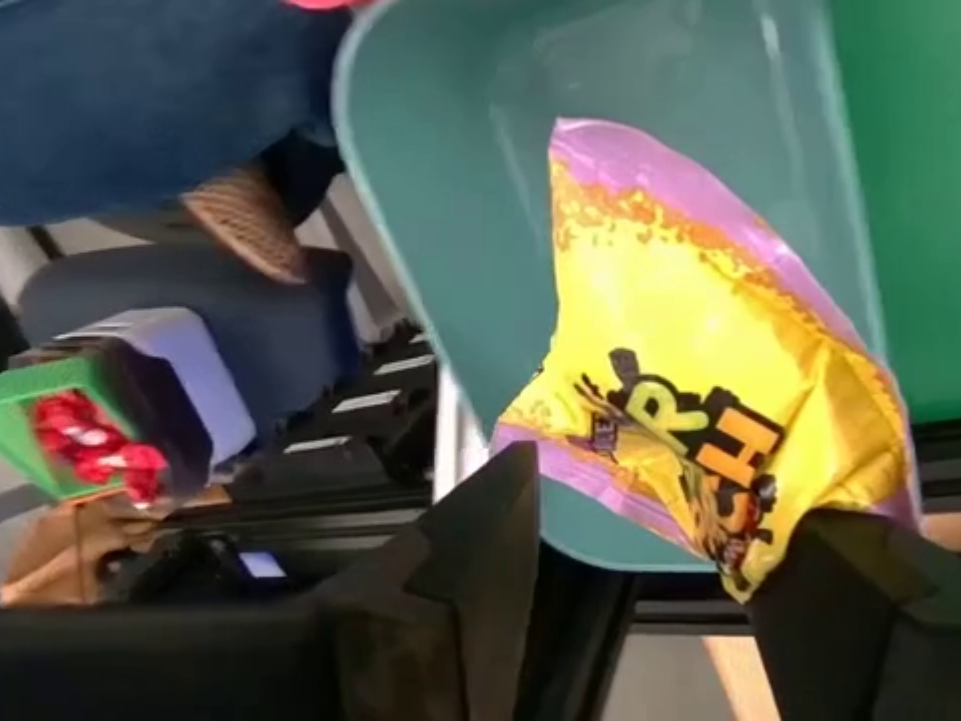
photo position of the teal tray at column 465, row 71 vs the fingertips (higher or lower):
higher
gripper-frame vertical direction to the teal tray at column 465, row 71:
up
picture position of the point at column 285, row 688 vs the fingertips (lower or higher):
lower
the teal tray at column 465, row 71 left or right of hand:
left
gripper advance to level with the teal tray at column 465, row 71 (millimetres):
104
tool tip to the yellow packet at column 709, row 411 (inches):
1
